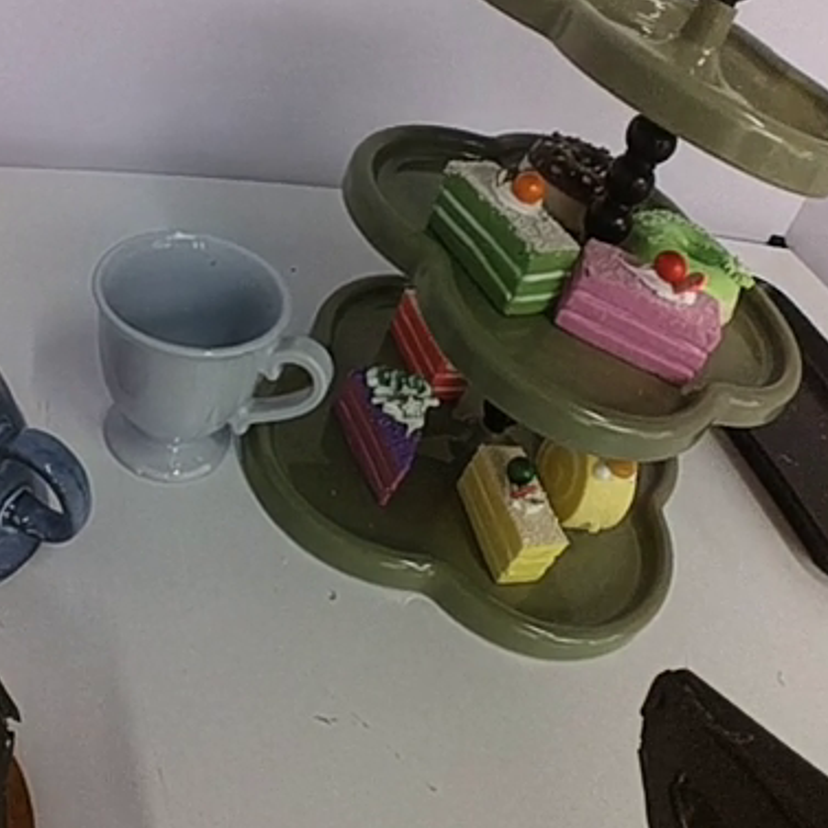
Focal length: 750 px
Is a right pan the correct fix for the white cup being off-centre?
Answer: No
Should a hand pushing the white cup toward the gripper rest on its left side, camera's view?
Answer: Yes
